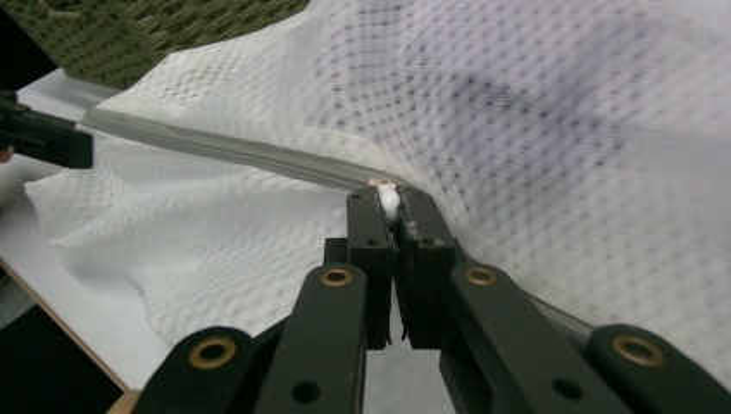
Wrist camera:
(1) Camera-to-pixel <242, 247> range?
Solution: 166 mm
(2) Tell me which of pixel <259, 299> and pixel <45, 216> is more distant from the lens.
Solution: pixel <45, 216>
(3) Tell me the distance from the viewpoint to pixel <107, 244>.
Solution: 207 mm
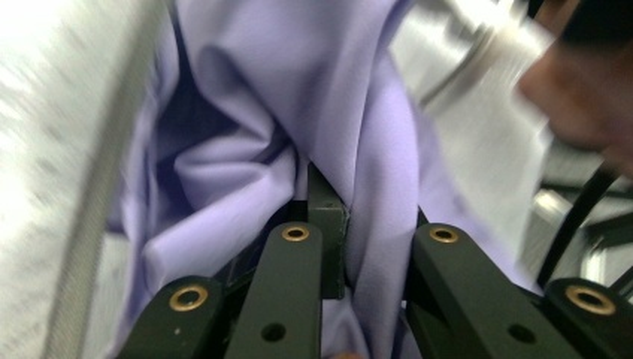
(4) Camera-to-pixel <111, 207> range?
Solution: 104 mm
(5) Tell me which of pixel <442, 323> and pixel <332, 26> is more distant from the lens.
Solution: pixel <332, 26>
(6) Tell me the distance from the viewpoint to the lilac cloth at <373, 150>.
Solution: 79 mm
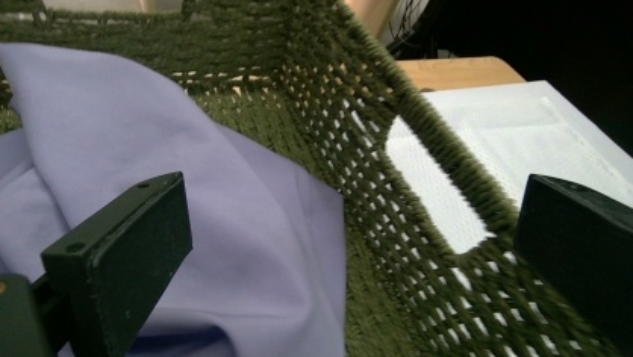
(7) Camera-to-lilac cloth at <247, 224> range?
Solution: 156 mm
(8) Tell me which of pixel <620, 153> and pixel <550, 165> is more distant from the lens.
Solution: pixel <620, 153>
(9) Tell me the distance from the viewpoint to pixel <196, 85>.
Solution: 285 mm
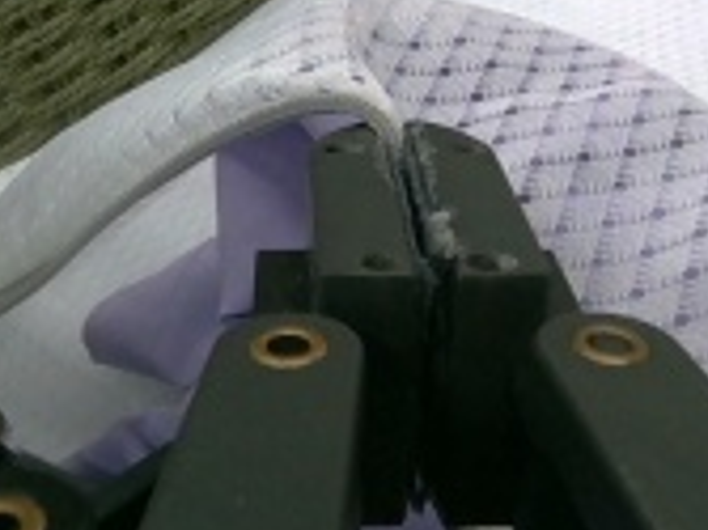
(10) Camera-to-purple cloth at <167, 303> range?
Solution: 216 mm
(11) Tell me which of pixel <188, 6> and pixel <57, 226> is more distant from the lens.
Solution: pixel <188, 6>
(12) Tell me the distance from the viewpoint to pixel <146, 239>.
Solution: 271 mm
